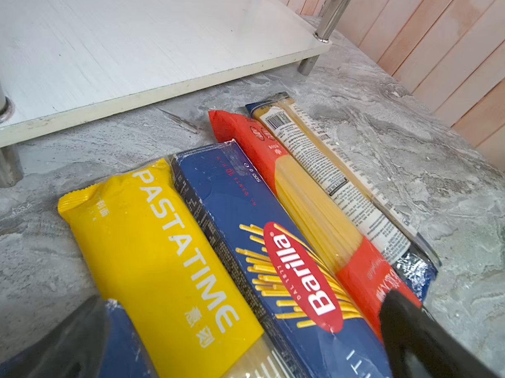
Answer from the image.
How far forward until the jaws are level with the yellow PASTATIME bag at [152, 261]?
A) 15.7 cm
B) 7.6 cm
B)
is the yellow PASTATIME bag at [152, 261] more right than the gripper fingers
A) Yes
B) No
B)
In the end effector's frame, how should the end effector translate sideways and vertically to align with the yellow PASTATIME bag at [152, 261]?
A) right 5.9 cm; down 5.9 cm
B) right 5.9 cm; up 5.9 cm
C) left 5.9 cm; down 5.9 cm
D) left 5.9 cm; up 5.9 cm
C)
